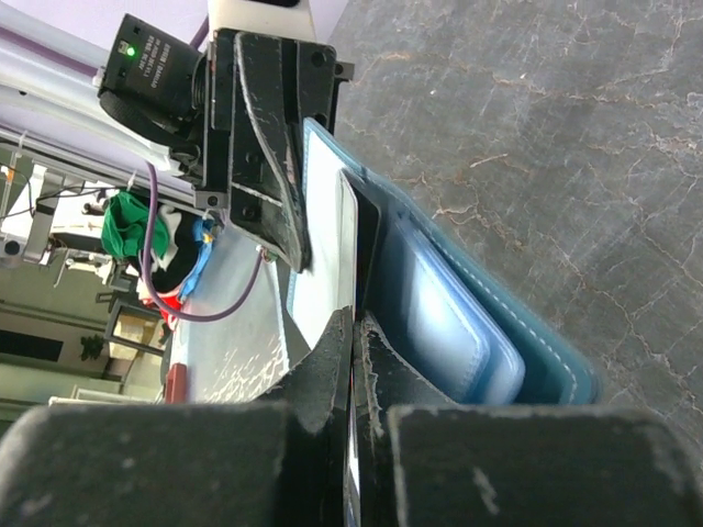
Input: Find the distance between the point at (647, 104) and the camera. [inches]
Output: 8.9 inches, roughly.
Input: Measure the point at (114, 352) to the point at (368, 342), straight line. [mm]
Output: Straight line: 5578 millimetres.
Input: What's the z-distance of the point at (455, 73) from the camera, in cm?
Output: Its depth is about 38.2 centimetres.
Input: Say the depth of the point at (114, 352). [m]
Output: Roughly 5.014 metres.
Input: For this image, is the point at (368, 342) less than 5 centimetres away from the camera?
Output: No
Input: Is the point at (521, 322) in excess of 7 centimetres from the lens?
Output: Yes
